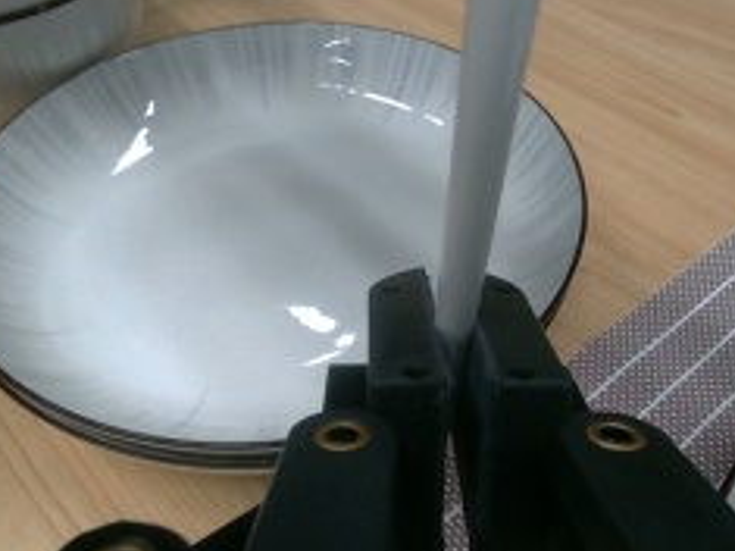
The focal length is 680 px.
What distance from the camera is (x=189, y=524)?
0.544 feet

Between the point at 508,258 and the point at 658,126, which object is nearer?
the point at 508,258

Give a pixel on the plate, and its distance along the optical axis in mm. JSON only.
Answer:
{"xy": [179, 239], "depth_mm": 220}

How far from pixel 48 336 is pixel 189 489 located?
0.056m

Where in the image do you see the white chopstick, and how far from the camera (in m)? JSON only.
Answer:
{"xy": [486, 129], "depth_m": 0.069}

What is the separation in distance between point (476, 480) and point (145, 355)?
12.7cm

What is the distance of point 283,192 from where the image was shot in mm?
235

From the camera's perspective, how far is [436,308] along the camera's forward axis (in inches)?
3.63

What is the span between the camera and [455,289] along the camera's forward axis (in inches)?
3.40

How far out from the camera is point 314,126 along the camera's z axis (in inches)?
10.09

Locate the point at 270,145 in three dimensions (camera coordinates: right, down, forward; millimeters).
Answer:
(-35, -47, 251)

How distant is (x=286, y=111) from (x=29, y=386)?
0.146 metres

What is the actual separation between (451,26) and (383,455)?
1.023ft

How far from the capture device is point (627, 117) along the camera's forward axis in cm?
28.6

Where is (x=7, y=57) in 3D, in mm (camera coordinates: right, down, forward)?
(-115, -70, 220)

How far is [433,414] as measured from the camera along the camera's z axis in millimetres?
76

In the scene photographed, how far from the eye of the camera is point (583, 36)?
336 mm

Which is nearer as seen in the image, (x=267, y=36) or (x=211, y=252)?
(x=211, y=252)
